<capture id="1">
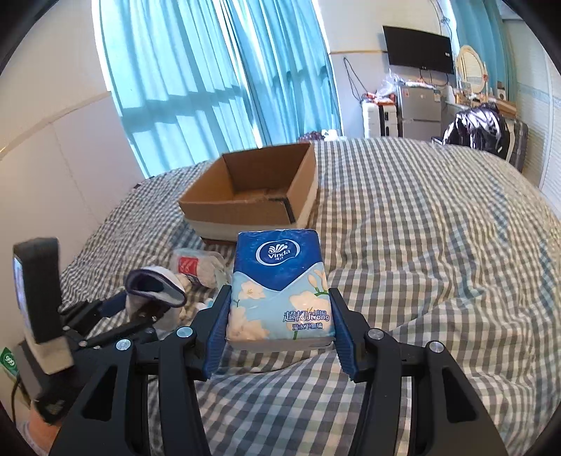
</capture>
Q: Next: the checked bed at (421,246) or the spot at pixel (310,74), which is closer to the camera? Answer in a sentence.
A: Checking the checked bed at (421,246) against the spot at pixel (310,74), the one with less depth is the checked bed at (421,246).
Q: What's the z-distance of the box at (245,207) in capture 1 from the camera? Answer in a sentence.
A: The distance between the lens and the box at (245,207) in capture 1 is 311 millimeters.
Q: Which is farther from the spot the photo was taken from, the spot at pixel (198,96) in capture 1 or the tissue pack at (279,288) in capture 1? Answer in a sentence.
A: Of the spot at pixel (198,96) in capture 1 and the tissue pack at (279,288) in capture 1, the one with the larger depth is the spot at pixel (198,96) in capture 1.
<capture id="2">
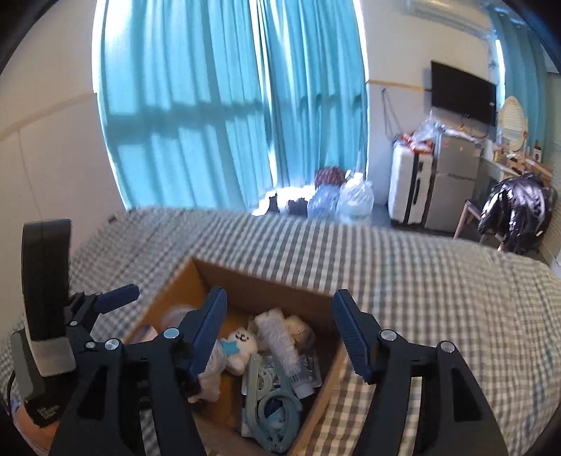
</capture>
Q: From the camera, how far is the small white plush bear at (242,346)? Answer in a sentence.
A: In this image, the depth of the small white plush bear at (242,346) is roughly 235 millimeters.
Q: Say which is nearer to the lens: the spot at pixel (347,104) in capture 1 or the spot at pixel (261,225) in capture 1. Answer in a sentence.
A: Of the spot at pixel (347,104) in capture 1 and the spot at pixel (261,225) in capture 1, the camera is closer to the spot at pixel (261,225) in capture 1.
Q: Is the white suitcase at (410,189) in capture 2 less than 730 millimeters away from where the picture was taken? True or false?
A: false
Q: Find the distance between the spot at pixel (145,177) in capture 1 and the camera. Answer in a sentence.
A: The estimated depth of the spot at pixel (145,177) in capture 1 from the camera is 898 millimeters.
